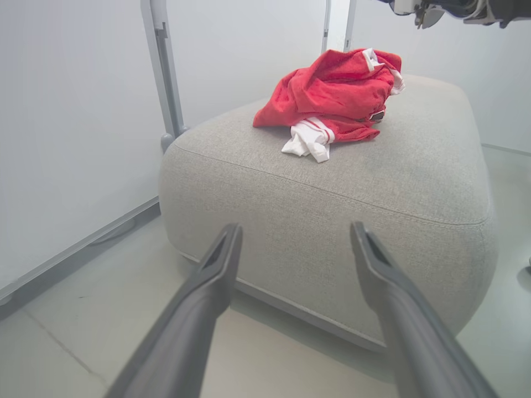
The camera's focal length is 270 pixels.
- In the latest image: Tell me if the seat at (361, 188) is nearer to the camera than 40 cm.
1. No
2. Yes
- 2. Yes
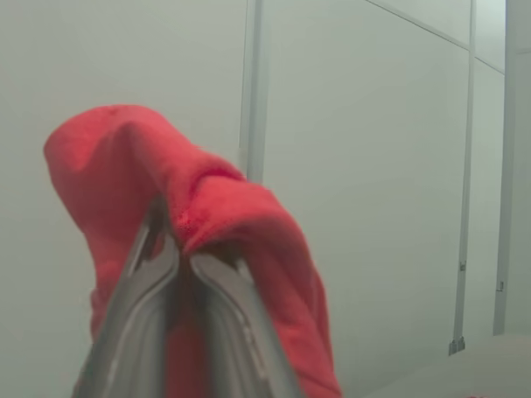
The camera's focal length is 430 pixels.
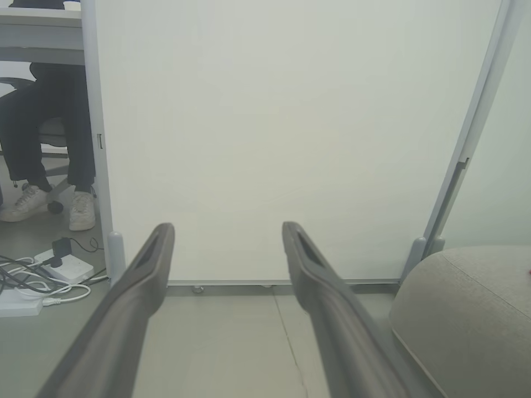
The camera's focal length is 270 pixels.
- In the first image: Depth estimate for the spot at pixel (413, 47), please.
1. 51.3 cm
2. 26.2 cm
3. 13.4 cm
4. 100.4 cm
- 4. 100.4 cm
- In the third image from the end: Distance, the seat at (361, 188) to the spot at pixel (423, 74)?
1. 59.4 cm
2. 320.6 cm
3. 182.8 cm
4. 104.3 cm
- 4. 104.3 cm
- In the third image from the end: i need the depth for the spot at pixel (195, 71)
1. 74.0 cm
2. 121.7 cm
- 1. 74.0 cm
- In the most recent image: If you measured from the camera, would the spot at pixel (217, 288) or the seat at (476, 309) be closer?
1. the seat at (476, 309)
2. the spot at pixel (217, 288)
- 1. the seat at (476, 309)
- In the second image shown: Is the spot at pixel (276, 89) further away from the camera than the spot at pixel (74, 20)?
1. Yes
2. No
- 1. Yes
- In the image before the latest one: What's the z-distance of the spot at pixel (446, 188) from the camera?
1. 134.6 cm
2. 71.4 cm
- 1. 134.6 cm
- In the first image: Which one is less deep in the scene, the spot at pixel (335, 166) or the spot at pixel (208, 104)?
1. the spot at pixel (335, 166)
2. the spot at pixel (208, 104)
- 1. the spot at pixel (335, 166)
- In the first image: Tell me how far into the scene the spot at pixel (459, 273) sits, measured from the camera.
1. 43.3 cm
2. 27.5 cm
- 2. 27.5 cm
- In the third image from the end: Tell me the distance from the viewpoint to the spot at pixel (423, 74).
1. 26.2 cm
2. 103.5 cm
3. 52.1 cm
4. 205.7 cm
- 2. 103.5 cm
